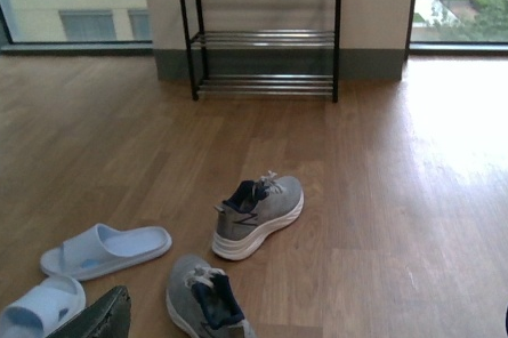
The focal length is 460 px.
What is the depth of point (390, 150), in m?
1.226
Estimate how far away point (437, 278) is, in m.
0.810
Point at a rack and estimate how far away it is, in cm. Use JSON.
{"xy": [202, 38], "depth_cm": 163.4}
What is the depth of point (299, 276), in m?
0.817
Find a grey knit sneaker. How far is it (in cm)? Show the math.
Pixel: (265, 206)
Edge pixels: (236, 191), (269, 233)
Size in pixels = sqrt((269 - 236)**2 + (233 - 191)**2) = 53 px
Physical size ~ 10.4 cm
Distance from the camera = focal length * physical size / size in pixels = 460 * 10.4 / 53 = 90.3 cm
